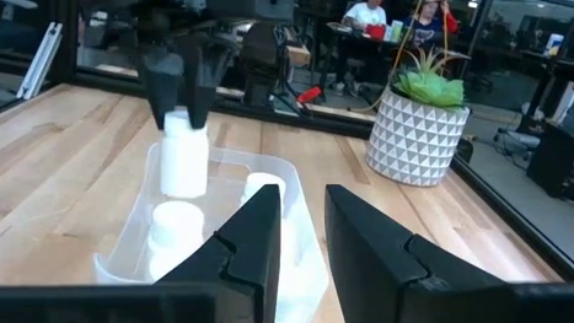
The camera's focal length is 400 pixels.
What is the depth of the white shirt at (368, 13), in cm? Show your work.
Physical span ≈ 32.8 cm
Edge pixels: (347, 13), (385, 13)
Span in pixels = 385 − 347 = 38 px
Depth = focal length × physical span ÷ span in pixels = 400 × 32.8 ÷ 38 = 345.3 cm
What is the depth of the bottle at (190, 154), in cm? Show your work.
Physical span ≈ 3.6 cm
Edge pixels: (161, 154), (208, 154)
Span in pixels = 208 − 161 = 47 px
Depth = focal length × physical span ÷ span in pixels = 400 × 3.6 ÷ 47 = 30.6 cm
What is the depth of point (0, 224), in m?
0.354
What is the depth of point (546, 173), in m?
2.850
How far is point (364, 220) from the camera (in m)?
0.083
